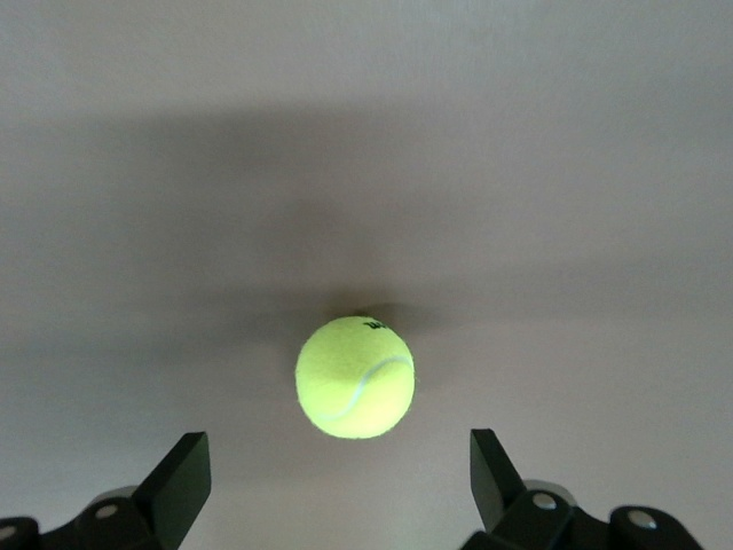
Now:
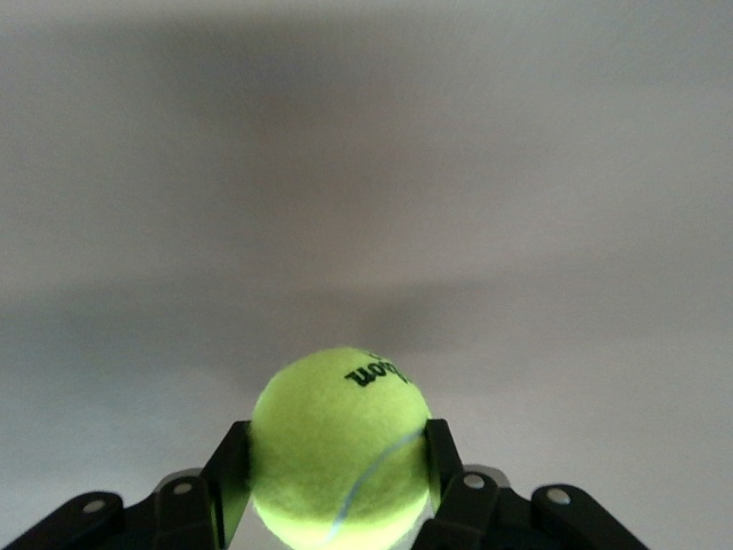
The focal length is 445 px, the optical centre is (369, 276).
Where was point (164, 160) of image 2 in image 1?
[244, 176]
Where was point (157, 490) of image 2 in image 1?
on the gripper
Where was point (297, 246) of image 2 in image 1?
[331, 240]
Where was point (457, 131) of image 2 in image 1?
[444, 158]
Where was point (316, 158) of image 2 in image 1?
[349, 176]
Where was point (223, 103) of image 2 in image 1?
[289, 138]
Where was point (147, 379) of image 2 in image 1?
[207, 349]
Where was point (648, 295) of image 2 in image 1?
[588, 280]
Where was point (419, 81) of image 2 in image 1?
[419, 126]
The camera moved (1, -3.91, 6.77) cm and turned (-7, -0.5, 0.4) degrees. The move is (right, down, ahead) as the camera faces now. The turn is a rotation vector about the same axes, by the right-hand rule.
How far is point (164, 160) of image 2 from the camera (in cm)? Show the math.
Same point in image 1: (244, 176)
Lens distortion: small
With the camera's turn undone = (244, 176) rotated by (7, 0.5, -0.4) degrees = (243, 118)
Shift in x = 243 − 164 = 79 px
Pixels from centre = 243 − 369 = -126 px
Depth = (focal length × move right − pixels from centre × move ahead) ÷ shift = (445 × 1 − (-126) × 6.77) ÷ 79 = (445 − (-853.02)) ÷ 79 = 1298.02 ÷ 79 = 16.4 cm
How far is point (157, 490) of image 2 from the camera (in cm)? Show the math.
Same point in image 1: it moves with the camera, so can't triangulate
Depth ≈ 11.1 cm
